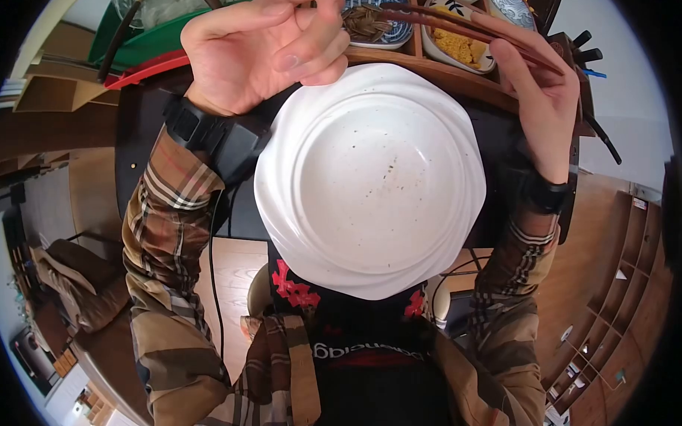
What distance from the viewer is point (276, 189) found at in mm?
187

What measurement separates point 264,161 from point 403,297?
13.55 inches

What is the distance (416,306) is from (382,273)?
25.4 centimetres

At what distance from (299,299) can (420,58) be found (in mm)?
387

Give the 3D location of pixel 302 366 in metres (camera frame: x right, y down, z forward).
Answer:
(-0.041, 0.169, 0.207)

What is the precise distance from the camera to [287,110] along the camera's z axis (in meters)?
0.169

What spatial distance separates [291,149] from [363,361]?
0.266 metres

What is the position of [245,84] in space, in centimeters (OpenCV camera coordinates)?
(-7.0, -9.6, 14.0)

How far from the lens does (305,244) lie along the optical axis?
0.669 ft

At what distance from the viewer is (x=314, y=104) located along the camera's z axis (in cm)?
17.0

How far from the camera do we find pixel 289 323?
303 millimetres

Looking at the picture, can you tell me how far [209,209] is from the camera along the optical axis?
210 millimetres

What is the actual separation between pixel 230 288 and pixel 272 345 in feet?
3.266

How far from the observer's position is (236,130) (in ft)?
0.494

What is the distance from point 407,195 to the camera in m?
0.232

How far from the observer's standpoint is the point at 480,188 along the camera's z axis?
20.1cm

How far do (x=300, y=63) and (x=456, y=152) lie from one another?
15.8 cm

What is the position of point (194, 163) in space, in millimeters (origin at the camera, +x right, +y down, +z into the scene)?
(-118, -41, 154)
